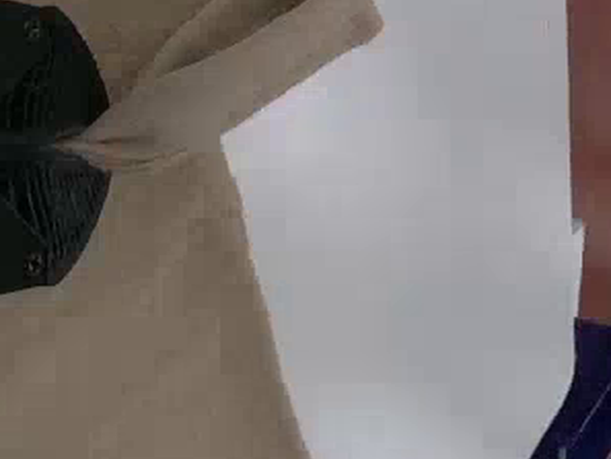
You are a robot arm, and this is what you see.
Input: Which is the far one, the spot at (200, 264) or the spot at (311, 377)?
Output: The spot at (311, 377)
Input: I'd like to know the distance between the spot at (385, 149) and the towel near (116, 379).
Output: 22.5 centimeters
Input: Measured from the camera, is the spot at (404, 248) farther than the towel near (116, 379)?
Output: Yes
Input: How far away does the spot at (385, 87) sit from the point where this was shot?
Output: 49.5 centimeters
